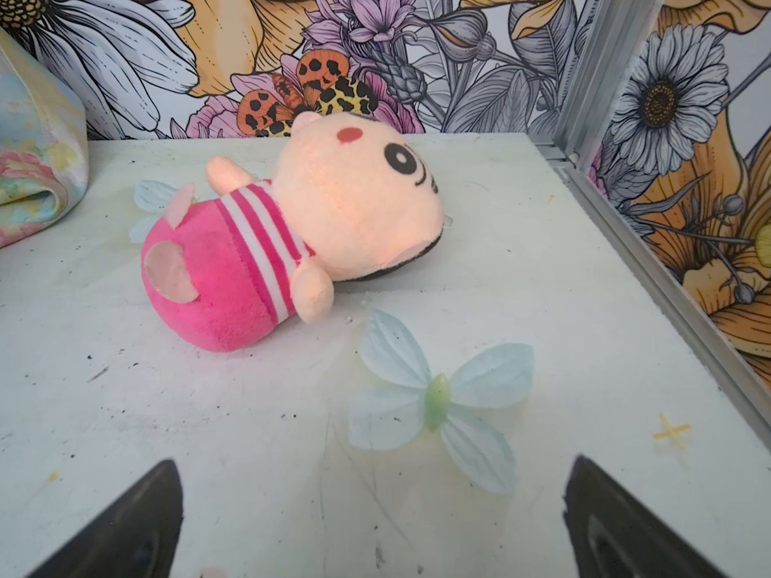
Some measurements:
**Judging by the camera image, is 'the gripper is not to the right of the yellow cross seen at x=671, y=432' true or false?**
True.

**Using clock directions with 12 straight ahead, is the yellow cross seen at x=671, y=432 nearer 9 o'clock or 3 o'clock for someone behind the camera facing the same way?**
3 o'clock.

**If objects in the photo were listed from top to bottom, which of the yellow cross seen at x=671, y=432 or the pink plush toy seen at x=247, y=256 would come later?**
The yellow cross.

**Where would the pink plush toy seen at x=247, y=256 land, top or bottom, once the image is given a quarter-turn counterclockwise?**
Bottom.

